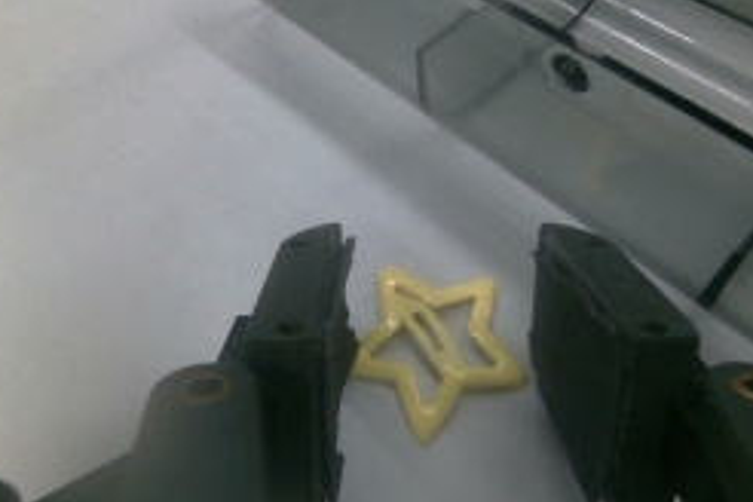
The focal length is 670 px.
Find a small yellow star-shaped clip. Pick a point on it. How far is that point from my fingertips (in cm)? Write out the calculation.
Where the fingertips would meet: pixel (434, 276), depth ≈ 11.2 cm
Small yellow star-shaped clip: pixel (411, 301), depth ≈ 11.6 cm
Forward = object depth - fingertip depth = 11.6 - 11.2 = 0.4 cm
Right of the fingertips ≈ -0.4 cm
Down from the fingertips ≈ 0.4 cm
Total distance = √(forward² + right² + down²) = √(0.4² + (-0.4)² + 0.4²) = 0.7 cm
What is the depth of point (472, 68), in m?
0.104
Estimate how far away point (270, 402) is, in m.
0.068
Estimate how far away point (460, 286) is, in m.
0.117
